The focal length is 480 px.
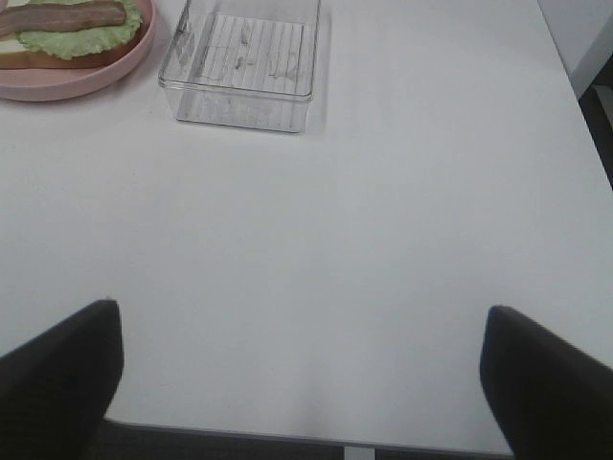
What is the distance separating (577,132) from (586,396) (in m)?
0.459

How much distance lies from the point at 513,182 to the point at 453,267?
0.114 m

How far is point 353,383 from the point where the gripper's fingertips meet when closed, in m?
0.217

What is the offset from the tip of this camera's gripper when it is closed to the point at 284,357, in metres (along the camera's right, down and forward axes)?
(-0.015, 0.067, 0.205)

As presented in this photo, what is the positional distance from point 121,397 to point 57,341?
0.792 ft

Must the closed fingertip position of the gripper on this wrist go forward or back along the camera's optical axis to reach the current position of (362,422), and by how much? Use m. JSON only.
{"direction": "forward", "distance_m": 0.186}

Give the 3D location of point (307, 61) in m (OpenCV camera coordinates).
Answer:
(0.001, -0.159, 0.504)

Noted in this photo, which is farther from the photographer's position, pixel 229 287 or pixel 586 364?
pixel 229 287

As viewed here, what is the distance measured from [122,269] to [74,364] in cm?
27.4

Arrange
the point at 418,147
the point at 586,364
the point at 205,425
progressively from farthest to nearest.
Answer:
the point at 418,147, the point at 205,425, the point at 586,364

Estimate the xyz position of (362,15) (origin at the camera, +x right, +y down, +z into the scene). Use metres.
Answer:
(0.064, -0.228, 0.556)

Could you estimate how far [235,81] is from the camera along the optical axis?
47.8 cm

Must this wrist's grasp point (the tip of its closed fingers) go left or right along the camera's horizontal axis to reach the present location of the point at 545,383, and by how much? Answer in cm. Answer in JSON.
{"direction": "right", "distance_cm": 4.7}

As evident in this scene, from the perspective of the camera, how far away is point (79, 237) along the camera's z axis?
366 millimetres

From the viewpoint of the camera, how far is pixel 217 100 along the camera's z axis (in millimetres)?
415

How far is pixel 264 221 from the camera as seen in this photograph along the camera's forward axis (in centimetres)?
38.7

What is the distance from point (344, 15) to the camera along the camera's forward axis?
55.4 cm

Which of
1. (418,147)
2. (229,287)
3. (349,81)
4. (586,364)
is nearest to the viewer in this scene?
(586,364)

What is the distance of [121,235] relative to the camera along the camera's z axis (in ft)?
1.213

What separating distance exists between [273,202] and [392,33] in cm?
27.2

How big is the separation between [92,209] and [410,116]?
0.980 feet

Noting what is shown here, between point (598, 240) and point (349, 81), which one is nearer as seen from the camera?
point (598, 240)

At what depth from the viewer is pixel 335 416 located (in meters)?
0.307

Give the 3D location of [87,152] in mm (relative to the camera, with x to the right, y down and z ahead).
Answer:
(-187, -52, 413)

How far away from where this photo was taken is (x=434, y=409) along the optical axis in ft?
1.029

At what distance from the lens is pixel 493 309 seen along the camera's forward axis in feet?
1.150
